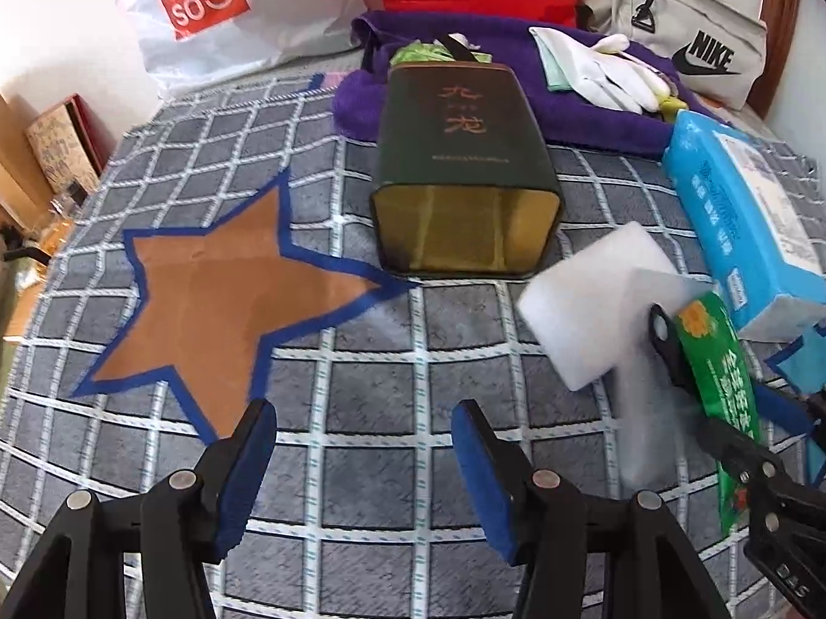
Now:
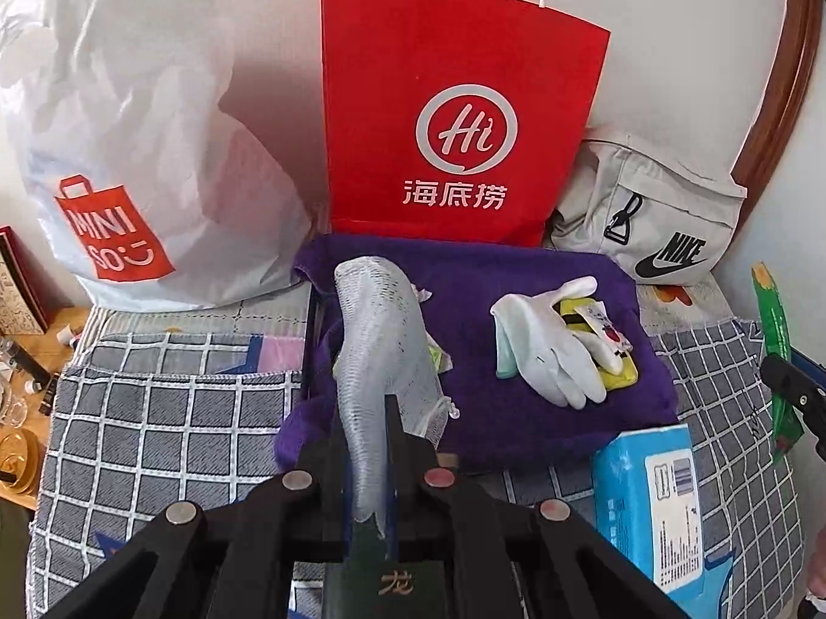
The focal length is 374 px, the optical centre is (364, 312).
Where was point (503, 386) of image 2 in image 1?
[556, 97]
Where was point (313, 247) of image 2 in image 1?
[369, 13]
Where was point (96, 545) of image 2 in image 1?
[120, 240]
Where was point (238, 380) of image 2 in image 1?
[300, 96]
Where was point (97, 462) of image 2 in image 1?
[144, 179]
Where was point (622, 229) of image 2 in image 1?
[647, 21]
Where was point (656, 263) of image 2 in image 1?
[690, 58]
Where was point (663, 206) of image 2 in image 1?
[680, 5]
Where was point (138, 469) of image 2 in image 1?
[187, 171]
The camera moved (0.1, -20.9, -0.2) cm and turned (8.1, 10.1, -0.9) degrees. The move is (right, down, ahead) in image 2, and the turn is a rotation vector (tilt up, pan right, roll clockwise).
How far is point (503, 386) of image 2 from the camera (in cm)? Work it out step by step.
Match in image 1: (556, 97)
Lens distortion: too large to triangulate
Depth ≈ 30.2 cm
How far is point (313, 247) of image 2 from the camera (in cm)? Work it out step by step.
Match in image 1: (369, 13)
Lens distortion: too large to triangulate
Depth ≈ 33.7 cm
